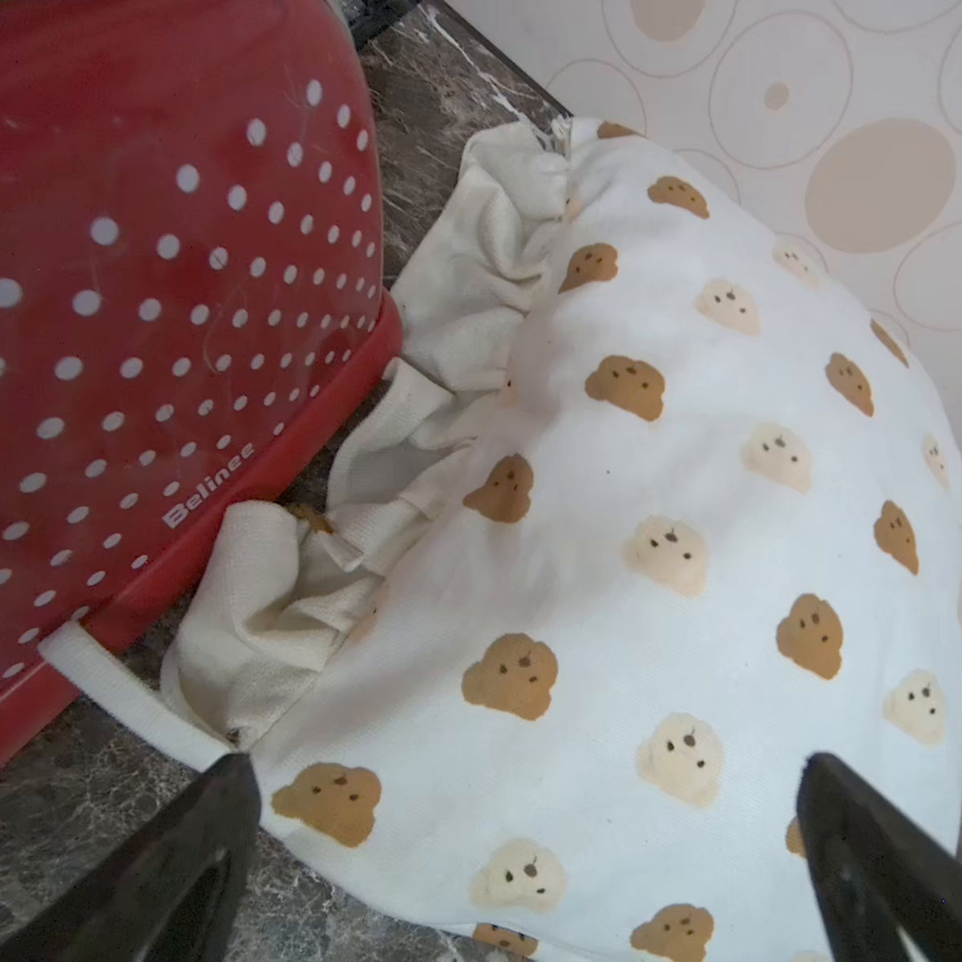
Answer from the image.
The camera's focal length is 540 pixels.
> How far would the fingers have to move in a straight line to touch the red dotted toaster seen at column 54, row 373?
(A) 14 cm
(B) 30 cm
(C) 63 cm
(A)
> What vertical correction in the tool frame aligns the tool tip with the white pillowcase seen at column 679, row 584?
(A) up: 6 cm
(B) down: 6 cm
(B)
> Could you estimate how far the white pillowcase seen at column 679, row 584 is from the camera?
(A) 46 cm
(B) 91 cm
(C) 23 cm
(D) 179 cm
(C)
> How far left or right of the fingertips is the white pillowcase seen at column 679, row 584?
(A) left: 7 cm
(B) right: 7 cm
(B)
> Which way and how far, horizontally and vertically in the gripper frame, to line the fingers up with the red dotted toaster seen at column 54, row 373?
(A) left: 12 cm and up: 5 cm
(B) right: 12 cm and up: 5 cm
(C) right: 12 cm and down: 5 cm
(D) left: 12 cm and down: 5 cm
(A)
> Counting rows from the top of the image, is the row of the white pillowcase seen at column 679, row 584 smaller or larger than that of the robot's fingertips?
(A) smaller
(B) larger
(A)
